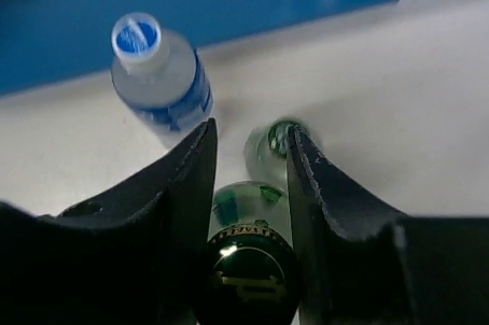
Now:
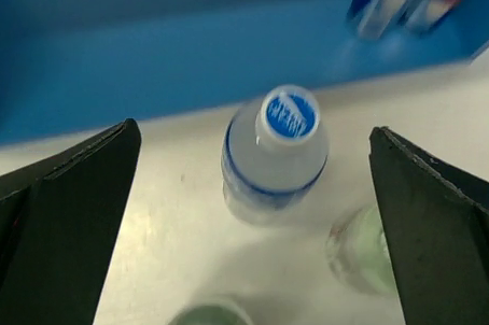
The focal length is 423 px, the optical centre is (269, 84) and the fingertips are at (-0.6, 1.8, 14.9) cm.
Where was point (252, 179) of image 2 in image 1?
[132, 98]
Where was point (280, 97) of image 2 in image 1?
[131, 23]
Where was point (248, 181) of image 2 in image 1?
[133, 104]
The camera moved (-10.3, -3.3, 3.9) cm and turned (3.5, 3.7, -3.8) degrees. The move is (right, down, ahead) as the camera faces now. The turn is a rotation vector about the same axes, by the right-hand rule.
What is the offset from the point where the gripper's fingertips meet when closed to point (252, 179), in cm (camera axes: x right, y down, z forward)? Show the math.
Match in image 1: (132, 98)
Lens distortion: small
With the camera's turn undone = (132, 98) rotated by (-3.5, -3.7, 3.8) degrees = (99, 114)
Shift in x = 99 - 252 = -153 px
Pixels from centre = 99 - 269 = -170 px
Depth = (focal length · move right - pixels from centre · move ahead) / shift = (423 · (-10.3) - (-170) · 3.9) / (-153) = (-4356.9 - (-663)) / (-153) = -3693.9 / (-153) = 24.1 cm
Right of the camera = (x - centre x) · depth / focal length = (252 - 269) · 24.1 / 423 = -1.0 cm
Down from the camera = (y - centre y) · depth / focal length = (179 - 84) · 24.1 / 423 = 5.4 cm
Offset = (right, down, depth) - fingertips = (-1.0, 5.4, 24.1) - (-0.6, 1.8, 14.9) = (-0.4, 3.6, 9.2) cm
Between the fingers? no
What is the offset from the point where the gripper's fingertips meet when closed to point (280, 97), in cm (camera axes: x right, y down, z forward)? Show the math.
Match in image 1: (131, 23)
Lens distortion: small
With the camera's turn undone = (131, 23) rotated by (-3.5, -3.7, 3.8) degrees = (105, 38)
Shift in x = 105 - 280 = -175 px
Pixels from centre = 105 - 269 = -164 px
Depth = (focal length · move right - pixels from centre · move ahead) / shift = (423 · (-10.3) - (-164) · 3.9) / (-175) = (-4356.9 - (-639.6)) / (-175) = -3717.3 / (-175) = 21.2 cm
Right of the camera = (x - centre x) · depth / focal length = (280 - 269) · 21.2 / 423 = 0.6 cm
Down from the camera = (y - centre y) · depth / focal length = (97 - 84) · 21.2 / 423 = 0.7 cm
Offset = (right, down, depth) - fingertips = (0.6, 0.7, 21.2) - (-0.6, 1.8, 14.9) = (1.2, -1.1, 6.3) cm
Between the fingers? no
